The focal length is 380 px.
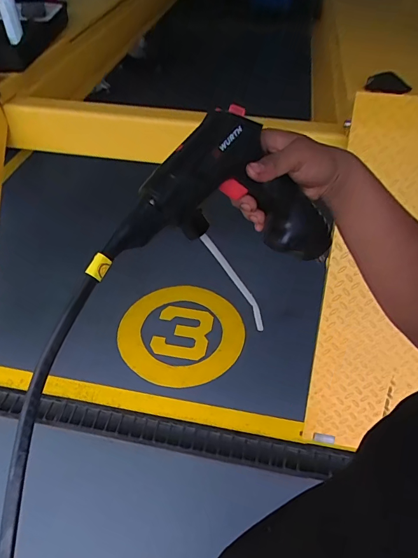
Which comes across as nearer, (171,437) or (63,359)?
(171,437)

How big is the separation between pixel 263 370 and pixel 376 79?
118.0cm

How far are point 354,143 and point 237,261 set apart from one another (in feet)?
1.903

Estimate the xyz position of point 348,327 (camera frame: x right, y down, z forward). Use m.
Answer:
(0.377, 0.135, 1.031)

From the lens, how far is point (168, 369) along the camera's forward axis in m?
1.657

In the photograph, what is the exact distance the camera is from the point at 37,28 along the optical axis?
4.680 ft

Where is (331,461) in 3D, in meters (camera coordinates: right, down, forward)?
(0.464, 0.691, 1.390)

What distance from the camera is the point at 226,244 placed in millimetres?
1404

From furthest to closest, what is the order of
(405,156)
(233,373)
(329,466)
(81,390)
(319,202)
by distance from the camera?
1. (233,373)
2. (81,390)
3. (329,466)
4. (405,156)
5. (319,202)

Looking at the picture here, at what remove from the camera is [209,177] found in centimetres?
38.7

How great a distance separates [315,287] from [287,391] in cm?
56.8

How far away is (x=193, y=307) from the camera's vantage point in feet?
6.255

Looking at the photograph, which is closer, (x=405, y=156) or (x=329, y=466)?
(x=405, y=156)

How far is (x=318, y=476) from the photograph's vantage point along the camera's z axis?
1354 mm

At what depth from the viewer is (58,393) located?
5.082ft

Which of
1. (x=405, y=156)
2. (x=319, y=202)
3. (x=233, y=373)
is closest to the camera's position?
(x=319, y=202)

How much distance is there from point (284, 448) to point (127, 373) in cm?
71.8

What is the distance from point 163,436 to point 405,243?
1.260m

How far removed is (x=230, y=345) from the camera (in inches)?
70.36

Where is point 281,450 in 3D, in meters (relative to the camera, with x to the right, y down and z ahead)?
(0.279, 0.663, 1.415)

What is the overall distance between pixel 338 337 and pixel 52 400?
1185 millimetres

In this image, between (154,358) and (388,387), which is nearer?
(388,387)

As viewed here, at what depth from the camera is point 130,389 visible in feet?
5.198
